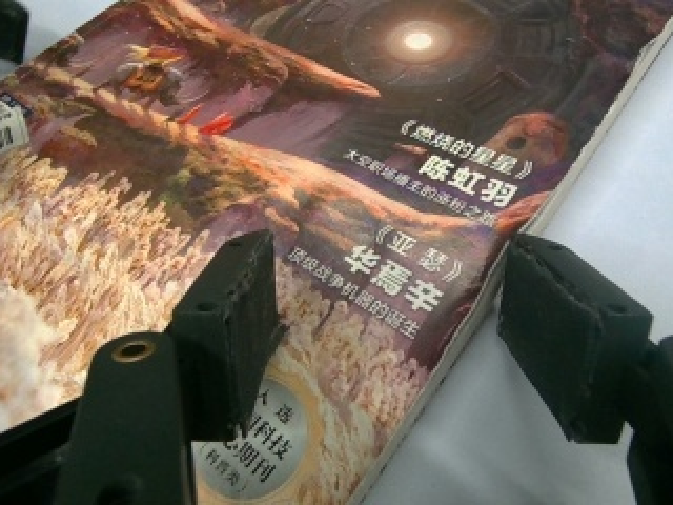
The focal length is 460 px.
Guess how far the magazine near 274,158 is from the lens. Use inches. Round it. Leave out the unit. 5
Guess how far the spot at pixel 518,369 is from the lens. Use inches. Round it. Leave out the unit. 4
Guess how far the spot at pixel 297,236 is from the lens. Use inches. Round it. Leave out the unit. 4
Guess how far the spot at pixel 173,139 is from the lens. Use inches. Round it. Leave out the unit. 5
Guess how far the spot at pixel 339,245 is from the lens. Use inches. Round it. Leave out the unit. 4
